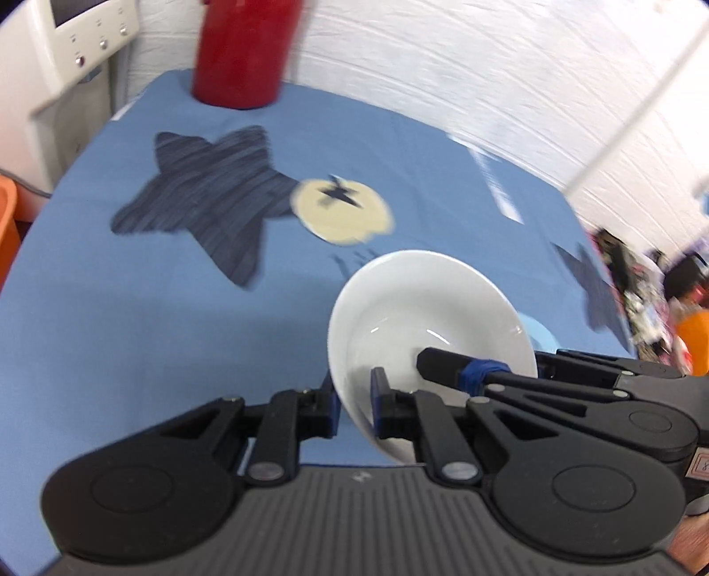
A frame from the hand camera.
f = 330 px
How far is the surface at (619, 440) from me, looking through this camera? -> 2.7 inches
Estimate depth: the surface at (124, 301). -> 8.0 inches
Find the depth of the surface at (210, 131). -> 13.0 inches
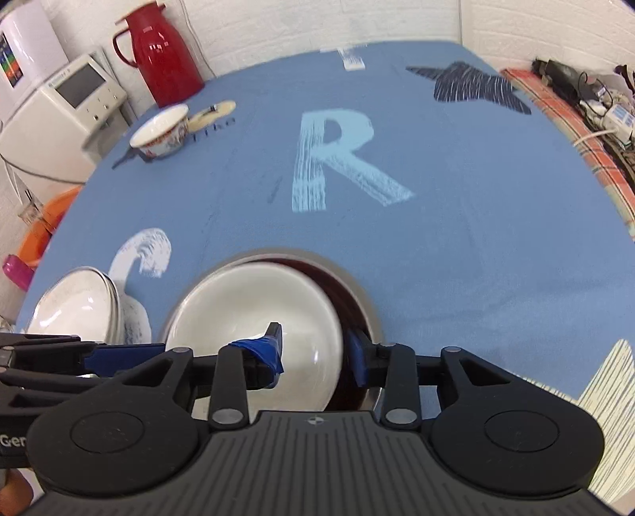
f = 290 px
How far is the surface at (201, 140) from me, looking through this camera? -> 16.9 inches
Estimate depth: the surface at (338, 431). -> 2.0 inches
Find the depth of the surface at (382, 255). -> 9.2 inches
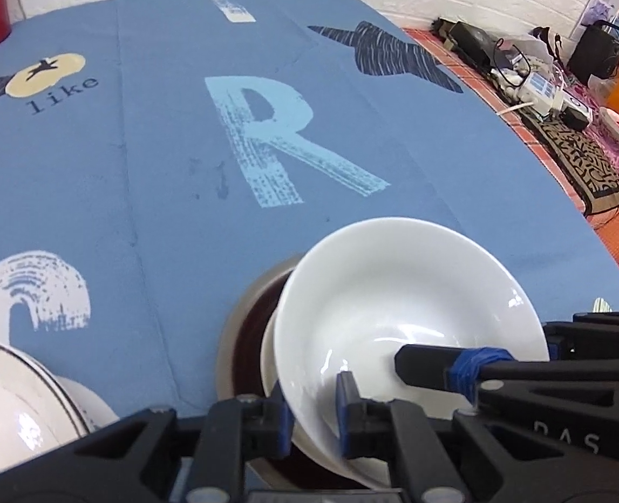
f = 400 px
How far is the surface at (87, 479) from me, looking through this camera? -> 2.2 inches
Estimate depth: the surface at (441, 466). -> 2.6 inches
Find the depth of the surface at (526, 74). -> 31.3 inches
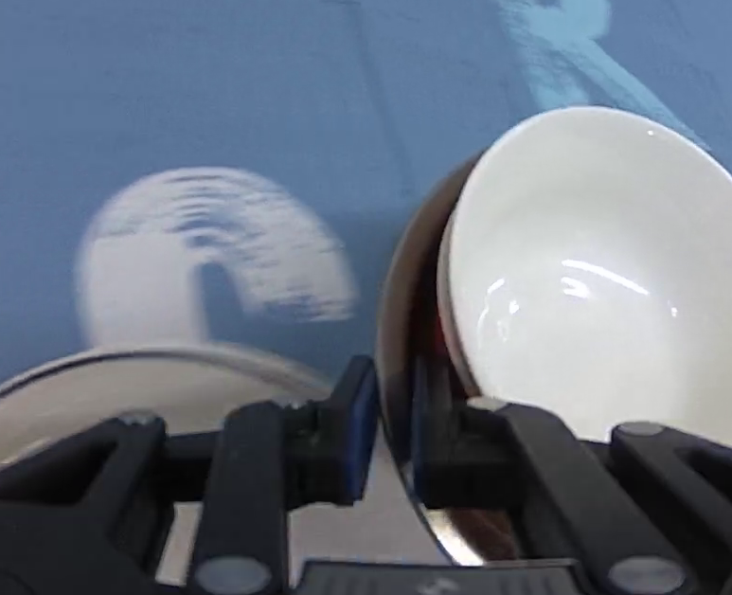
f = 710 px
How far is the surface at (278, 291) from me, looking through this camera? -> 10.7 inches
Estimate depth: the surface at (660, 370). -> 7.6 inches
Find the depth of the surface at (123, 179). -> 10.4 inches
